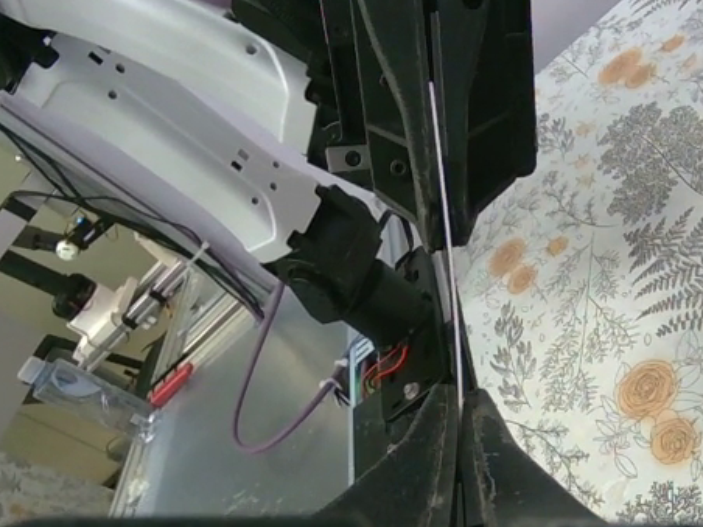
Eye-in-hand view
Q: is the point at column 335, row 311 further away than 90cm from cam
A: No
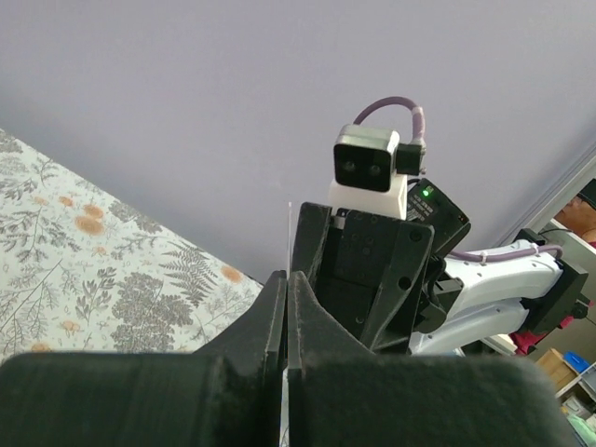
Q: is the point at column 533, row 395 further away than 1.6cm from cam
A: Yes
